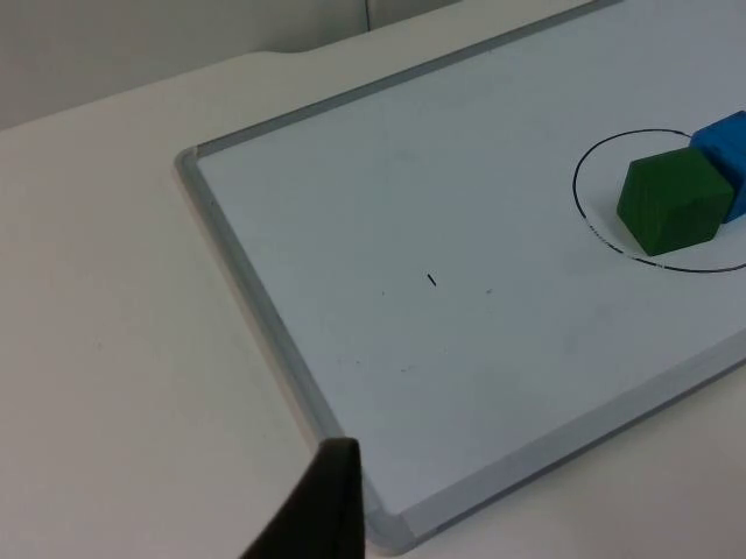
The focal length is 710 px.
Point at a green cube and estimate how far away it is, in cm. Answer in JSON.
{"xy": [677, 198], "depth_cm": 47.4}
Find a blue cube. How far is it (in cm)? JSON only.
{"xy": [720, 140], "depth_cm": 50.2}
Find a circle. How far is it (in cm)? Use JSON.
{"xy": [597, 212], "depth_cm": 54.0}
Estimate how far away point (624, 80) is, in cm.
64.6
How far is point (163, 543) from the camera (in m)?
0.399
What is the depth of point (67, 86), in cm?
67.5
